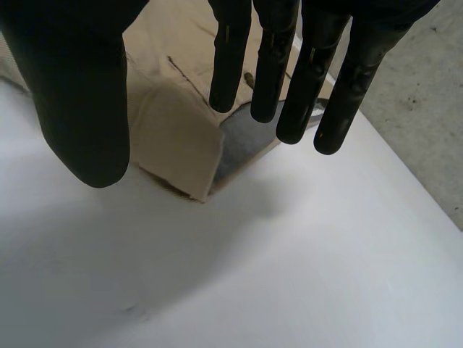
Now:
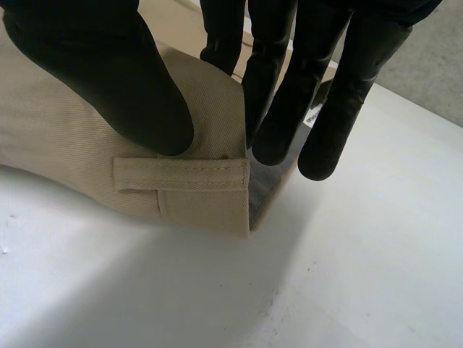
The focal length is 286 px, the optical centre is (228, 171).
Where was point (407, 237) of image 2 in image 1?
[297, 247]
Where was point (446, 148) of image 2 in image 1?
[411, 214]
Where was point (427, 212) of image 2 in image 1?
[341, 243]
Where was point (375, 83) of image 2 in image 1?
[378, 133]
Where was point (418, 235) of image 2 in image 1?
[312, 252]
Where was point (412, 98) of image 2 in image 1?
[408, 162]
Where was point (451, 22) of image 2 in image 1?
out of view
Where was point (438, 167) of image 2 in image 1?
[387, 220]
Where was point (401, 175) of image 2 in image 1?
[338, 202]
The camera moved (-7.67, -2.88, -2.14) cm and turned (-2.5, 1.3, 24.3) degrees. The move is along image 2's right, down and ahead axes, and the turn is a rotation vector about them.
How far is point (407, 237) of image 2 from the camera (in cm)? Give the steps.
In image 1: (297, 247)
Lens distortion: small
Corrected for the turn = (297, 247) rotated by (2.5, -1.3, -24.3) degrees = (312, 201)
Shift in x = 312 - 407 = -95 px
Pixels from centre = 312 - 228 = 84 px
Depth = (focal length * move right - pixels from centre * move ahead) / shift = (286 * (-7.67) - 84 * (-2.14)) / (-95) = (-2193.62 - (-179.76)) / (-95) = -2013.86 / (-95) = 21.2 cm
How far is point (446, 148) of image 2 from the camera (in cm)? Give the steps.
In image 1: (411, 214)
Lens distortion: small
Corrected for the turn = (411, 214) rotated by (2.5, -1.3, -24.3) degrees = (401, 125)
Shift in x = 401 - 446 = -45 px
Pixels from centre = 401 - 228 = 173 px
Depth = (focal length * move right - pixels from centre * move ahead) / shift = (286 * (-7.67) - 173 * (-2.14)) / (-45) = (-2193.62 - (-370.22)) / (-45) = -1823.4 / (-45) = 40.5 cm
